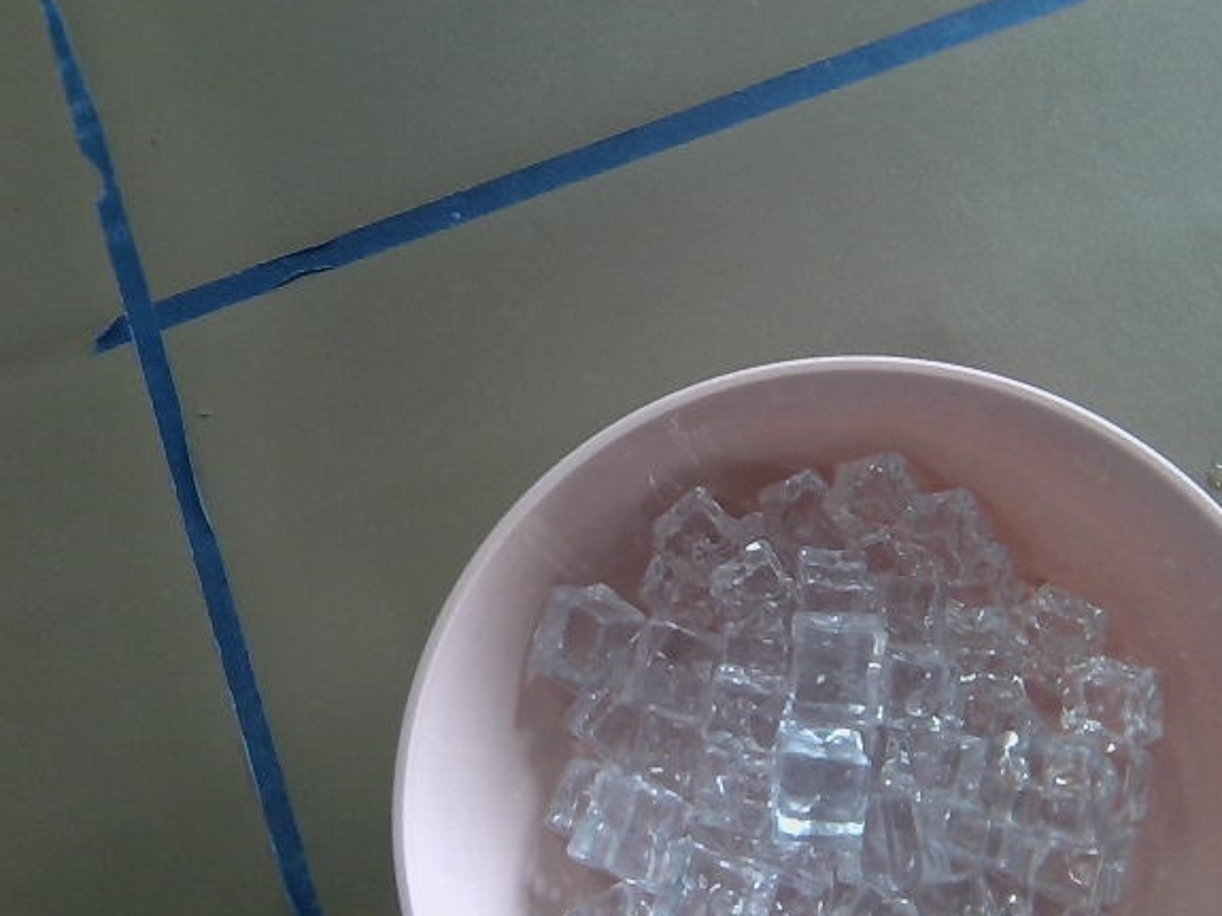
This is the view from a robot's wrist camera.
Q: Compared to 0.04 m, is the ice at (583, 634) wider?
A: no
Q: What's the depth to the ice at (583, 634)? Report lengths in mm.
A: 273
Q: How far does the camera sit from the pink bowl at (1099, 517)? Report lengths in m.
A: 0.232
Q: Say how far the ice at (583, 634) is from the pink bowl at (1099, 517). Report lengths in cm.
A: 13.4
